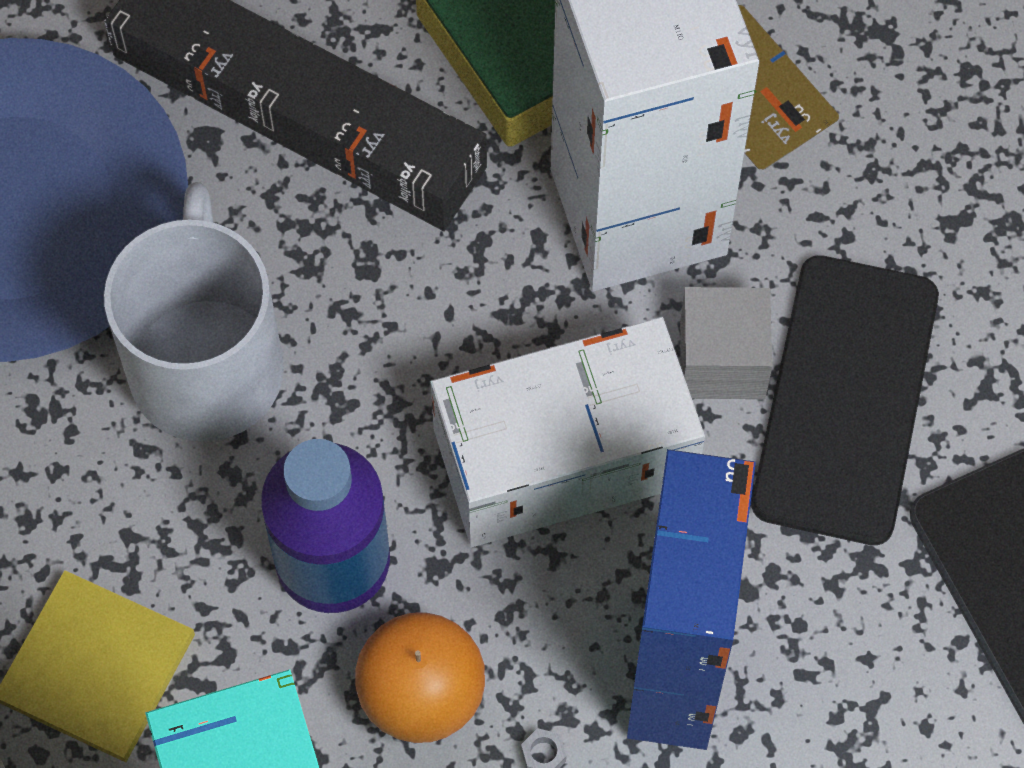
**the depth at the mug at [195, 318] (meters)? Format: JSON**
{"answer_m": 1.42}

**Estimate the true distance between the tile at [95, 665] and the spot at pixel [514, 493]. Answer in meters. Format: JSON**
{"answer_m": 0.22}

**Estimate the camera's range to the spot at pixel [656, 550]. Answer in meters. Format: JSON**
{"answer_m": 1.19}

